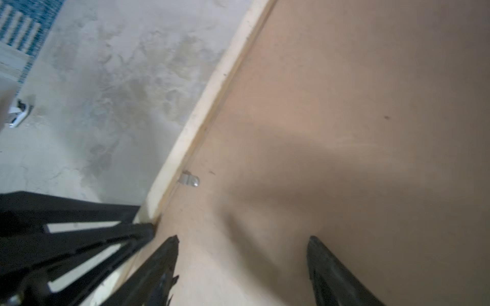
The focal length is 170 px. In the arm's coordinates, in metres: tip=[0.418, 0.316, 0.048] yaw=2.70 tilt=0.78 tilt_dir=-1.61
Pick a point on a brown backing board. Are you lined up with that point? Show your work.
Brown backing board: pixel (344, 151)
Spot straight below the gripper: (256, 237)
Error right in the image: about 0.062 m
Error up in the image: about 0.053 m
Image right, in the arm's axes = (cos(yaw), sin(yaw)) = (cos(2.70), sin(2.70)) = (-0.904, 0.427)
Image up, in the arm's axes = (-sin(yaw), cos(yaw)) = (-0.427, -0.904)
Move = error right * image right + error up * image up = 0.062 * (-0.904, 0.427) + 0.053 * (-0.427, -0.904) = (-0.079, -0.021) m
New position = tip + move = (0.418, 0.316) + (-0.079, -0.021) = (0.339, 0.295) m
Distance to move = sqrt((-0.079)^2 + (-0.021)^2) = 0.082 m
Lined up (within 0.02 m)? 0.082 >= 0.02, so no
